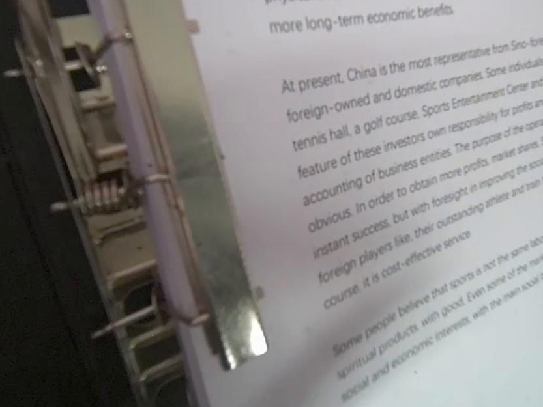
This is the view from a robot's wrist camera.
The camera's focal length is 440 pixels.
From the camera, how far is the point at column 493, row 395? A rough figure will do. About 14cm.
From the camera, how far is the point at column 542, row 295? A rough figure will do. About 14cm.
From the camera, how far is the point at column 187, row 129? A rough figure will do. About 9cm.
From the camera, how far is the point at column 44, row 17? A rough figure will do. About 9cm.
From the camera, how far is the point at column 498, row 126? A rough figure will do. About 13cm.
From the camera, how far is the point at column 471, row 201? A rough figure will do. About 13cm.
